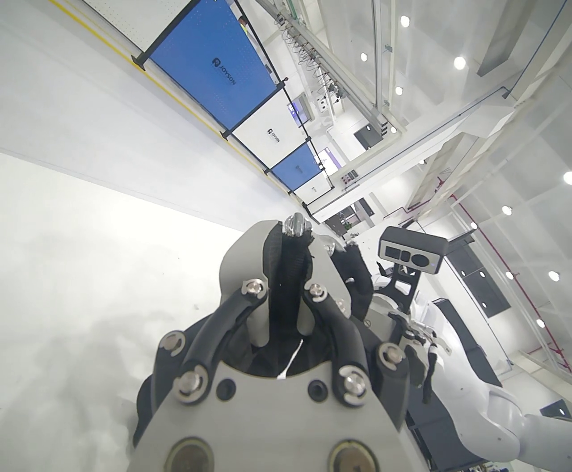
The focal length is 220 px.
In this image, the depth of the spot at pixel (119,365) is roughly 186 mm.
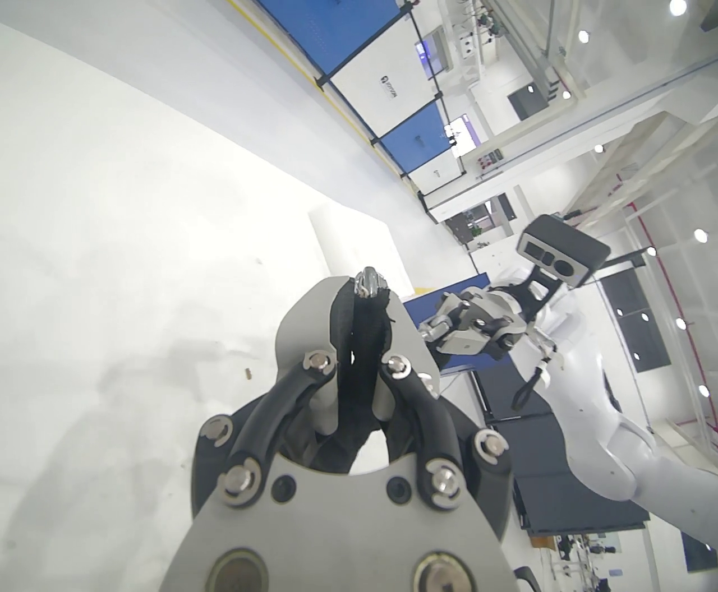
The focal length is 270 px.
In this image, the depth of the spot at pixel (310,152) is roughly 2121 mm.
